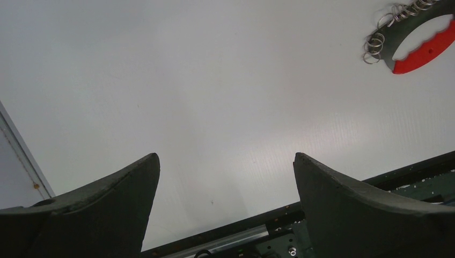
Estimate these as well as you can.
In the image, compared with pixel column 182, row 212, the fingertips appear higher.
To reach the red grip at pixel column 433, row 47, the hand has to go right.
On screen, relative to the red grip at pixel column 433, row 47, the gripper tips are lower.
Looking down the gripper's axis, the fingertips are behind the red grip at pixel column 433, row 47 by 235 millimeters.
